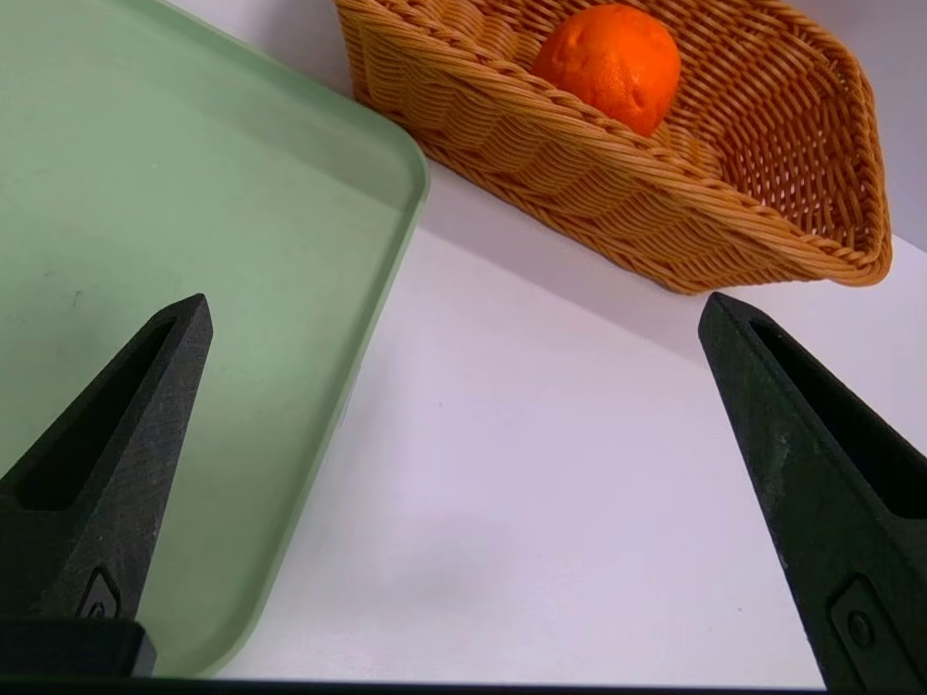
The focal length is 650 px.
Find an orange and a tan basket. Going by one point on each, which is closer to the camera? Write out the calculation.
Orange: at (611, 52), depth ≈ 30.1 cm
Tan basket: at (730, 202), depth ≈ 26.8 cm
Compare the depths: 26.8 < 30.1
Closer: tan basket
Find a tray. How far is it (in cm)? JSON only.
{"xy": [47, 163], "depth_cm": 26.2}
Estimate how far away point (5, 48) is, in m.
0.278
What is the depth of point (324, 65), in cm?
34.3
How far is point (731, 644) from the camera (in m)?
0.275
